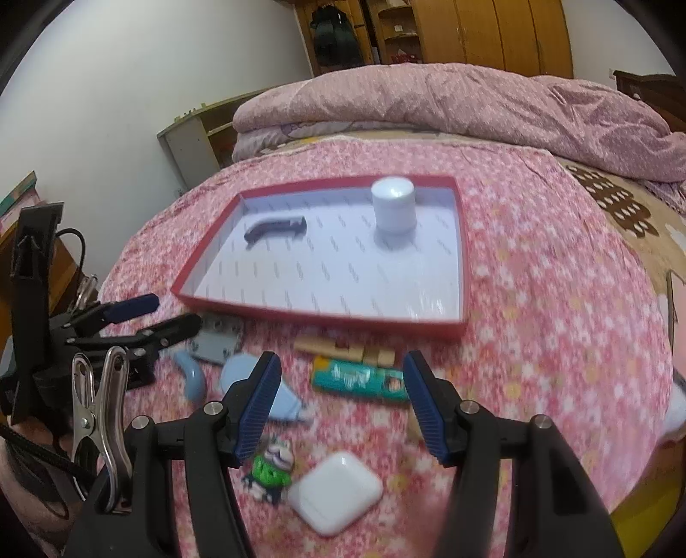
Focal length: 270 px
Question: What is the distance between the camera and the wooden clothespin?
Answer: 18.3 centimeters.

